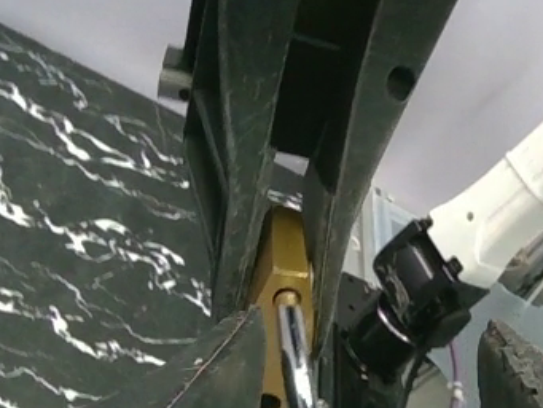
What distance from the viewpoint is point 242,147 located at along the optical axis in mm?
183

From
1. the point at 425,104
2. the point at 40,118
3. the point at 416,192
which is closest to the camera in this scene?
the point at 40,118

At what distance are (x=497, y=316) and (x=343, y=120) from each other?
67.8cm

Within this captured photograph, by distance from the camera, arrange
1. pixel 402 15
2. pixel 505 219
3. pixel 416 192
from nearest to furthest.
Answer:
pixel 402 15 → pixel 505 219 → pixel 416 192

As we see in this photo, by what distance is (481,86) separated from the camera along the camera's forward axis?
774 millimetres

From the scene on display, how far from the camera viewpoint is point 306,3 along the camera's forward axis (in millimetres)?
197

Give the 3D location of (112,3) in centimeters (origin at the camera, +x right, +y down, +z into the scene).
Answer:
(-15.8, -20.3, 74.5)

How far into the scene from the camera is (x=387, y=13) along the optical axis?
17.7 cm

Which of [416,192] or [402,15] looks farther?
[416,192]

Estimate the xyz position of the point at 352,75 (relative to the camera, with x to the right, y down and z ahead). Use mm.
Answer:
(23, -35, 191)

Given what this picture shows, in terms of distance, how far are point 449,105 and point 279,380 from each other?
2.221 ft

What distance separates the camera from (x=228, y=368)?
0.118 metres

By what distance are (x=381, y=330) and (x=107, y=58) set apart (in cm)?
41.9

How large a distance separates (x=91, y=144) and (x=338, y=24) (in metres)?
0.498

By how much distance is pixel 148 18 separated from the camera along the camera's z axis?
0.751 meters

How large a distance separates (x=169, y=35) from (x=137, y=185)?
0.193 metres

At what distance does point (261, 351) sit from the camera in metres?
0.152

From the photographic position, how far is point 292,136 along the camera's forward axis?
22.8 centimetres

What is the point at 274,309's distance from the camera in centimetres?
16.8

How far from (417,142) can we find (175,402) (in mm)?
757

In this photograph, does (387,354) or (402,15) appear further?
(387,354)

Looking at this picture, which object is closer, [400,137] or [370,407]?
[370,407]

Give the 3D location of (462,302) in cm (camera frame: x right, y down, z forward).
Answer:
(15.4, 7.8, 53.6)
